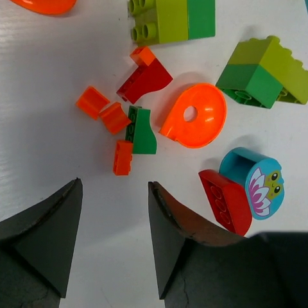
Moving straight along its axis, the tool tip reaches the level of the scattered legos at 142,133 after 40 mm.
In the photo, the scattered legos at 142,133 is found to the right of the gripper.
